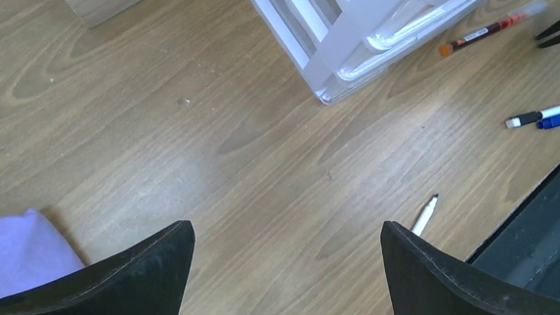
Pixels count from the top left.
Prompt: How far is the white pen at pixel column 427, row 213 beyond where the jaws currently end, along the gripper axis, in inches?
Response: 5.6 in.

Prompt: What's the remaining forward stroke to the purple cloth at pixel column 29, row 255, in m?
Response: 0.060 m.

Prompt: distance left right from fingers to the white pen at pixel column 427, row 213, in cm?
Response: Right: 13.3 cm.

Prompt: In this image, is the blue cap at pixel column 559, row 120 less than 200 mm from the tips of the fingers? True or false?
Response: False.

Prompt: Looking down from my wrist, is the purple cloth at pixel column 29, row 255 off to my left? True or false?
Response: True.

